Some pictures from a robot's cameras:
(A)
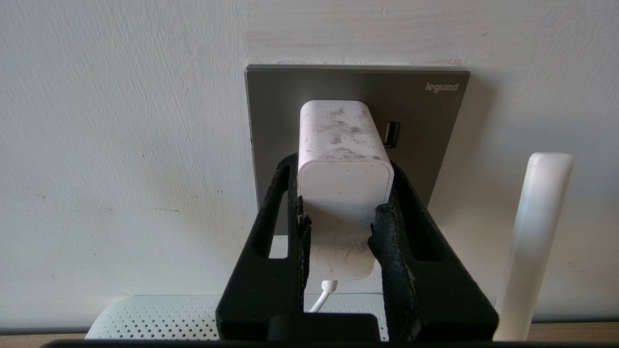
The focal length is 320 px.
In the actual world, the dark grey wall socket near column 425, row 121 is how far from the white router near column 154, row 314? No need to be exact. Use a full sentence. distance from the dark grey wall socket near column 425, row 121 to the white router near column 154, row 314 is roughly 0.20 metres
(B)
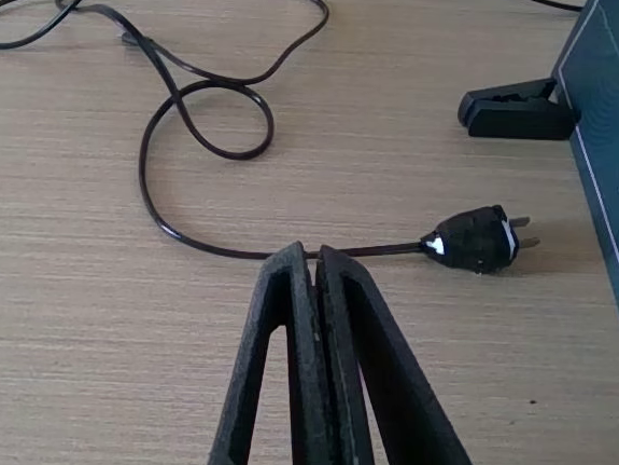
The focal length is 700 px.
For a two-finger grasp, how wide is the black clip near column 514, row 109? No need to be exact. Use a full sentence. A grasp on the black clip near column 514, row 109 requires a jaw opening of about 0.03 metres.
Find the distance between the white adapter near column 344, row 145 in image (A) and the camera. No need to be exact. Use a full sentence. The distance between the camera and the white adapter near column 344, row 145 in image (A) comes out to 0.10 metres.
